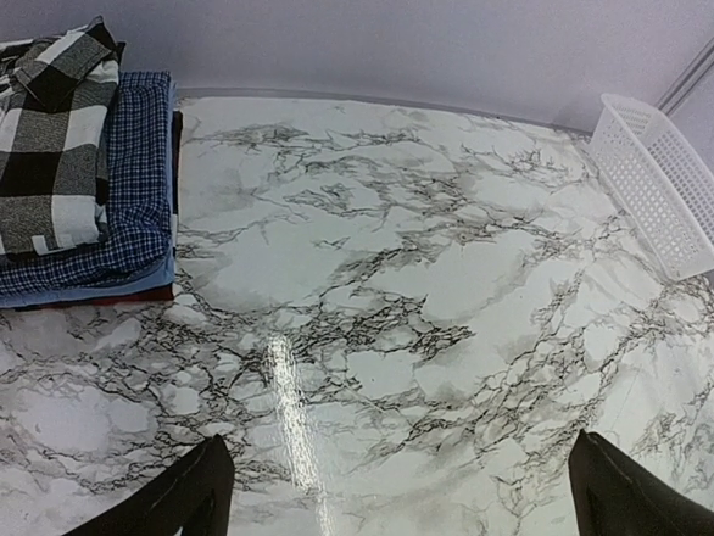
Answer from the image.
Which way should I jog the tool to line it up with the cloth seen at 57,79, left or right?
left

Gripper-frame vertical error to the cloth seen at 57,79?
up 4.4 inches

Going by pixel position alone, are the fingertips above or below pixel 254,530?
above

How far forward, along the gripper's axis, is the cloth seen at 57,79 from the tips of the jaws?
6.8 inches

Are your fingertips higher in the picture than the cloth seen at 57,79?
no

